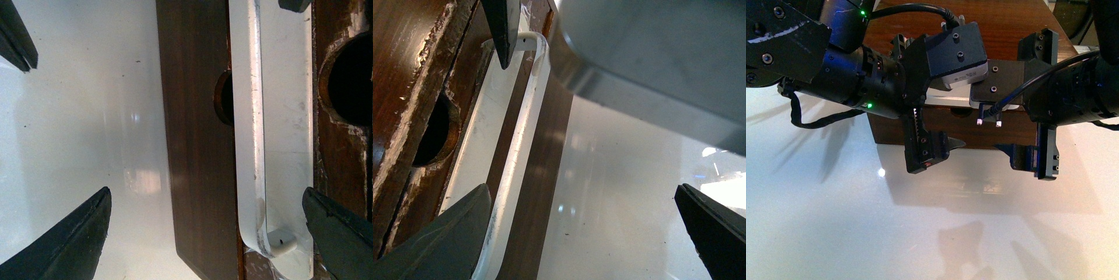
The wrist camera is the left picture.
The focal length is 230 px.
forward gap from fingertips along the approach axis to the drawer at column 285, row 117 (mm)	33
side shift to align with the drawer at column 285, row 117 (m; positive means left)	-0.043
